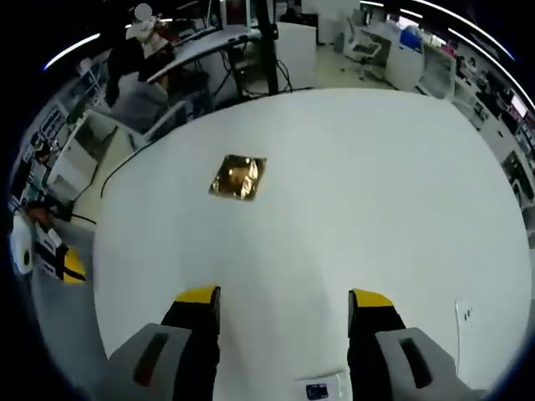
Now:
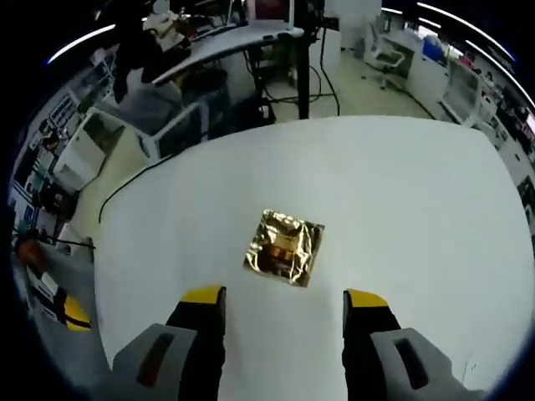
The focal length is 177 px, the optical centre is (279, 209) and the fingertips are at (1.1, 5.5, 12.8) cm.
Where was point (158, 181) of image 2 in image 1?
[149, 163]
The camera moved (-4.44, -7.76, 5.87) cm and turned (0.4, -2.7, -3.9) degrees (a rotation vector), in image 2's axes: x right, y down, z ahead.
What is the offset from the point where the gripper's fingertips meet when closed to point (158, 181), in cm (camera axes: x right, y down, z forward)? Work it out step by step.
Same point in image 1: (149, 163)
Lens distortion: too large to triangulate
Estimated depth ≈ 21.9 cm
Right of the camera ≈ -18.2 cm
Down from the camera ≈ -4.2 cm
Offset = (right, down, depth) - fingertips = (-18.2, -4.2, 21.9) - (1.1, 5.5, 12.8) = (-19.3, -9.7, 9.1) cm
Is that point where the fingertips would close? no
